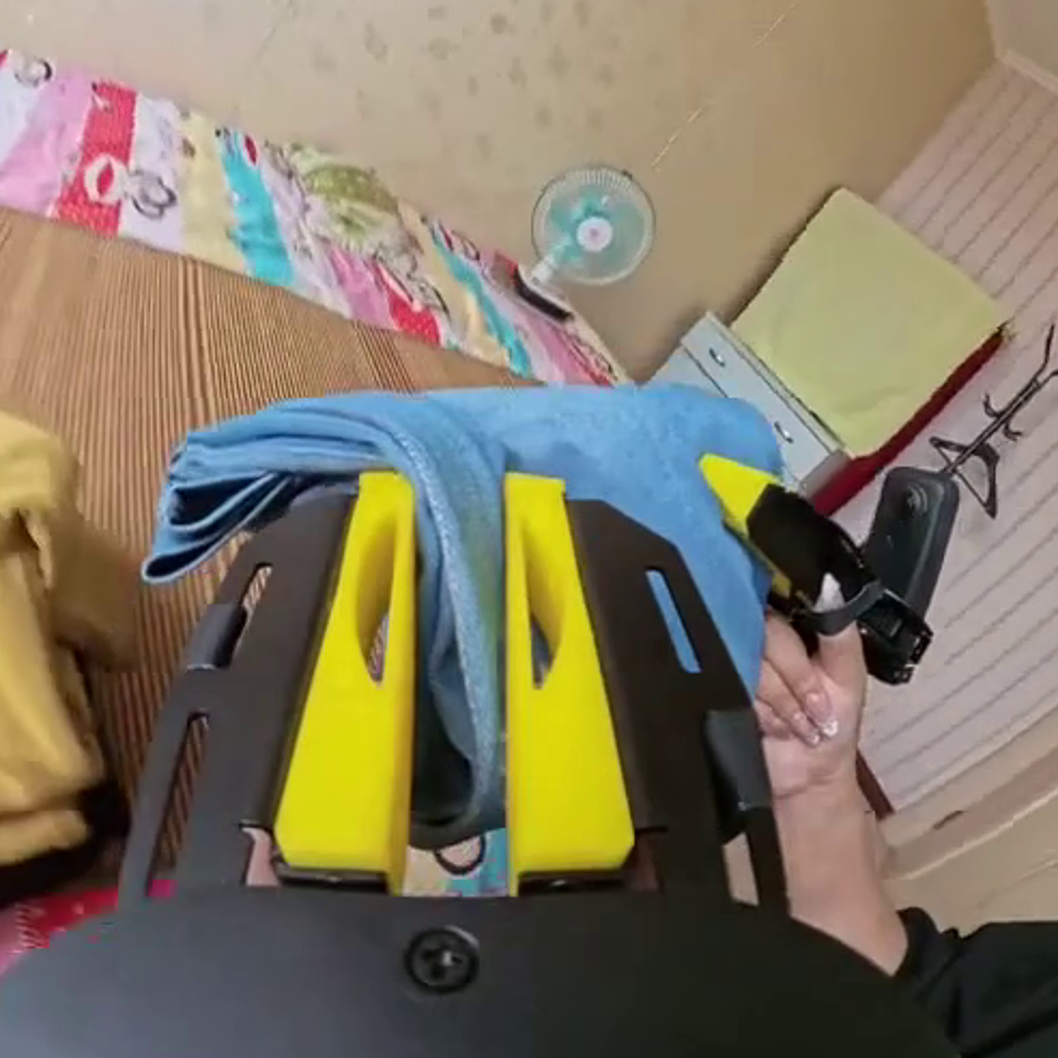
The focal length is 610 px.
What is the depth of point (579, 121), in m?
1.83
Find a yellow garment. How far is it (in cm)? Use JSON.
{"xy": [861, 319], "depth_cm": 236.1}
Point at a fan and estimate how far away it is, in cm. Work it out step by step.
Pixel: (594, 226)
Edge pixels: (540, 200), (618, 278)
Apparent size = √((618 - 540)² + (278 - 200)²) = 110 px
Real size ≈ 35.4 cm
Distance from the camera = focal length × real size / apparent size = 610 × 35.4 / 110 = 196.3 cm
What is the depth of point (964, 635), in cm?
228.3
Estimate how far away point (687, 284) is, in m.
2.62
